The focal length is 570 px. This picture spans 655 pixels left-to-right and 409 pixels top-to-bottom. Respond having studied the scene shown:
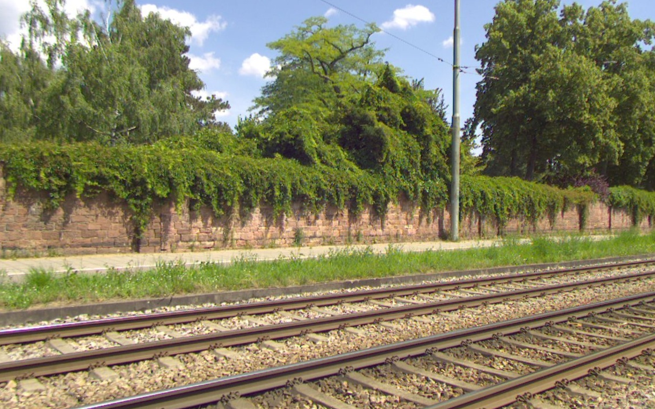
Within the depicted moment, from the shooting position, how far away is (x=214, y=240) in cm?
1578

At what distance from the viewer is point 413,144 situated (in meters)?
21.2

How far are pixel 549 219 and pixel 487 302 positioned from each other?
21665 mm

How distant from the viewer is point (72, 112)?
2702 centimetres

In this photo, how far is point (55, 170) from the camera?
1279cm

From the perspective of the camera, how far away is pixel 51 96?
1081 inches

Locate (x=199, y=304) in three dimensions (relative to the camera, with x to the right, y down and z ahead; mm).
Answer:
(-1961, 1471, 8760)

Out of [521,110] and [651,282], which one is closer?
[651,282]

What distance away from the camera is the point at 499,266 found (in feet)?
46.0

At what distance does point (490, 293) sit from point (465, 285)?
199 cm

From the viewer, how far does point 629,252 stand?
19.3 meters

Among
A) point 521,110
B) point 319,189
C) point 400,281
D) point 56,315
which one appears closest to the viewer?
point 56,315

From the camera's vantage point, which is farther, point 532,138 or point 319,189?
point 532,138

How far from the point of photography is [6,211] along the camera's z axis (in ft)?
40.5

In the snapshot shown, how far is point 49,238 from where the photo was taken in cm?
1292

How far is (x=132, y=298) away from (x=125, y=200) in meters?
6.34

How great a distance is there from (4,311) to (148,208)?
23.8ft

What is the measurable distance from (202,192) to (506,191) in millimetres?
15391

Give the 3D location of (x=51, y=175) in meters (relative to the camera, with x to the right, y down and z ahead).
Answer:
(-6.17, -0.61, 12.76)

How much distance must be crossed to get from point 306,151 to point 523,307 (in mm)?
10101

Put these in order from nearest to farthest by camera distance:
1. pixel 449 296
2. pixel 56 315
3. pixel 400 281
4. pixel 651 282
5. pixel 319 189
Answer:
pixel 56 315
pixel 449 296
pixel 400 281
pixel 651 282
pixel 319 189

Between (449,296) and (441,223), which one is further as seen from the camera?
(441,223)

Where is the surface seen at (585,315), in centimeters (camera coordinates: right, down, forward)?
(395, 164, 878)
